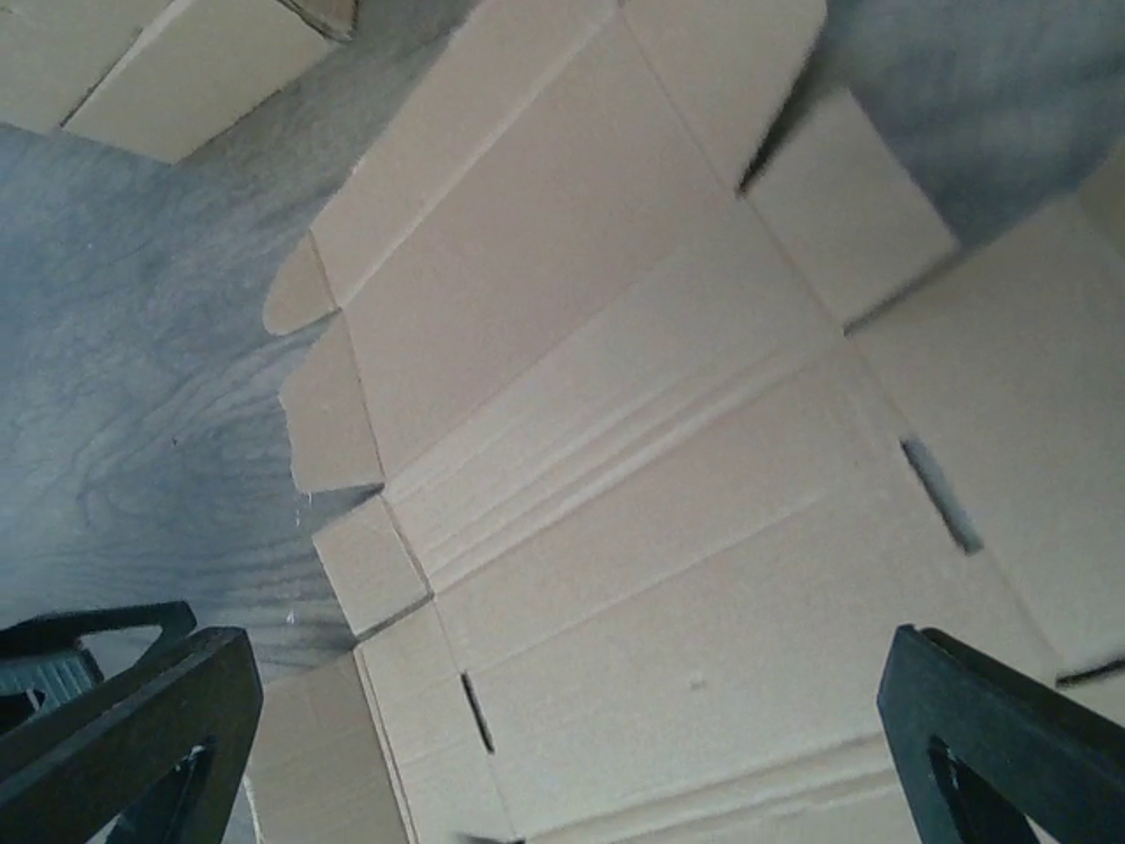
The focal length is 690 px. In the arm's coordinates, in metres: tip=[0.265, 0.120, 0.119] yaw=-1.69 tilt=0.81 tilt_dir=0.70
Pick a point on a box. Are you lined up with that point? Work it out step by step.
Box: at (208, 60)
Spot straight below the gripper: (822, 577)
Error right in the picture ≈ -0.270 m
Error up in the picture ≈ 0.226 m
Picture right, in the arm's axes = (cos(yaw), sin(yaw)) = (cos(-1.69), sin(-1.69)) = (-0.119, -0.993)
Picture up, in the arm's axes = (-sin(yaw), cos(yaw)) = (0.993, -0.119)
Move = error right · picture right + error up · picture up = -0.270 · (-0.119, -0.993) + 0.226 · (0.993, -0.119) = (0.257, 0.241) m
Goal = tip + move = (0.265, 0.120) + (0.257, 0.241) = (0.522, 0.361) m
Length of the move = √(0.257² + 0.241²) = 0.352 m
Lined up (within 0.02 m)? 0.352 ≥ 0.02, so no
